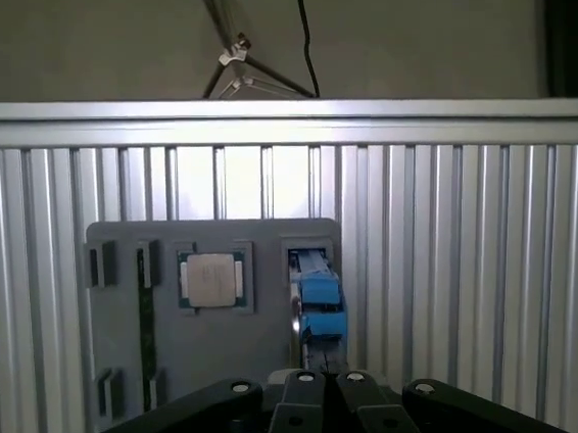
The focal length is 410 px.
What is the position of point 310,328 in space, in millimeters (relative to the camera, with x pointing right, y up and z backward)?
(10, -52, -186)

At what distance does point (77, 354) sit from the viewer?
33.4cm

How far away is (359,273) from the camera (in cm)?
34.1

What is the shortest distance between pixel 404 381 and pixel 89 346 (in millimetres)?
270

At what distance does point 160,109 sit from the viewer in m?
0.334

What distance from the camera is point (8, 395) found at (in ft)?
1.094

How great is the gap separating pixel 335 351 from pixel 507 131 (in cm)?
26.8

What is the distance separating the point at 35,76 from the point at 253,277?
1.118 meters

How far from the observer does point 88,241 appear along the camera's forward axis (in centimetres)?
32.4

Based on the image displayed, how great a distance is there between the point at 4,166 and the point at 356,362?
13.21 inches

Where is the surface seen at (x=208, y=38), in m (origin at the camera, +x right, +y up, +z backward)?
(-0.219, 0.487, -1.117)

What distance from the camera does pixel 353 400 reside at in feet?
0.358

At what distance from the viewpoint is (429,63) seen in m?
1.098

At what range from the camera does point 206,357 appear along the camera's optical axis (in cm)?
33.2

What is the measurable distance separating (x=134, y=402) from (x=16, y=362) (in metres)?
0.106

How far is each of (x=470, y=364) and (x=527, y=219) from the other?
0.134 meters

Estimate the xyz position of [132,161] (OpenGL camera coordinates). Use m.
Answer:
(-0.129, 0.045, -0.333)

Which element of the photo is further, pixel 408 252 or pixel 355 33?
pixel 355 33

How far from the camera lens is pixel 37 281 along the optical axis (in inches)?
13.11

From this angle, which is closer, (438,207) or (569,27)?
(438,207)

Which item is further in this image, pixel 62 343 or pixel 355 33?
pixel 355 33
